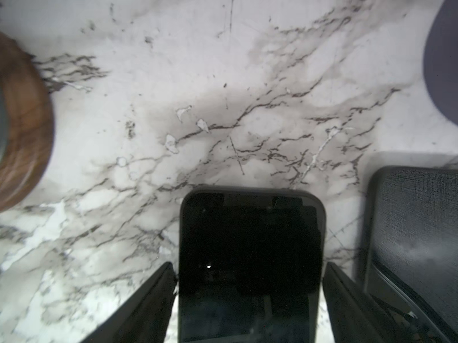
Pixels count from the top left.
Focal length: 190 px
Along the line the hand is pointing, how far ahead of the fingertips does the round wood-rimmed phone stand @ (27, 155) lie? Tell me briefly.

2.3 cm along the approach axis.

Tell me whether the round wood-rimmed phone stand @ (27, 155) is left or right of the end effector. Tell me briefly.

Easy: left.

